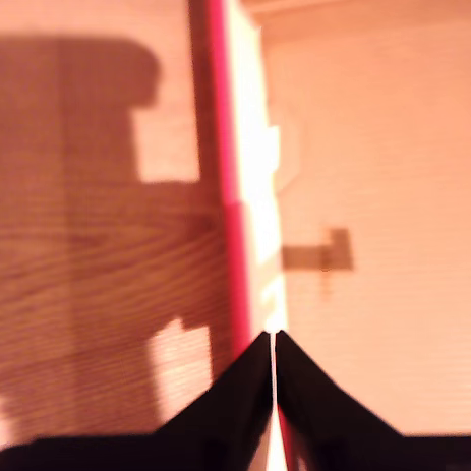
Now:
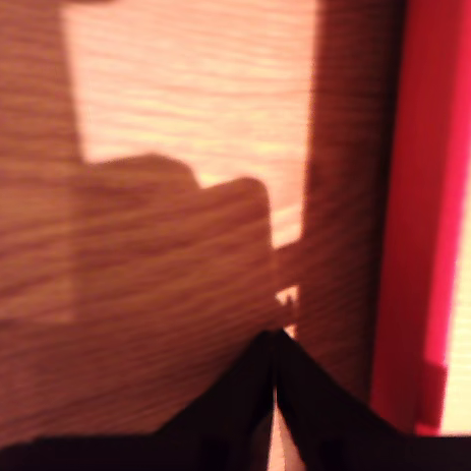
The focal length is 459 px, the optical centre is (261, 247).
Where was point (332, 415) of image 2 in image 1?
on the gripper
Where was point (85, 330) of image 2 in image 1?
[70, 314]
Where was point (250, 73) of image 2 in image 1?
[159, 170]
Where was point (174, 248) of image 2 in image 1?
[120, 268]
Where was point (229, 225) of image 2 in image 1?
[154, 254]
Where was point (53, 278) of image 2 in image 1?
[52, 285]
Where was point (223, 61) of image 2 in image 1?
[142, 165]
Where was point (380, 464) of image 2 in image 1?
on the gripper
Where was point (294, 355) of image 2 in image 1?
on the gripper
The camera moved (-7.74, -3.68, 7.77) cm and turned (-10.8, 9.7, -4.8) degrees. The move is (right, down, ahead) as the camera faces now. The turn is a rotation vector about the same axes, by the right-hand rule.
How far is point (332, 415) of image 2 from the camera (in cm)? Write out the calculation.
Same point in image 1: it moves with the camera, so can't triangulate
Estimated depth ≈ 8.5 cm
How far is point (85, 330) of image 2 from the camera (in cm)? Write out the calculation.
Same point in image 1: (70, 314)
Lens distortion: small
Corrected for the turn = (70, 314) rotated by (10.8, -9.7, 4.8) degrees = (-29, 208)
Disparity in y = 208 - 330 = -122 px
Pixels from centre = 208 - 247 = -39 px
Depth = (focal length × move down - pixels from centre × move ahead) / disparity = (459 × (-3.68) - (-39) × 7.77) / (-122) = (-1689.12 - (-303.03)) / (-122) = -1386.09 / (-122) = 11.4 cm
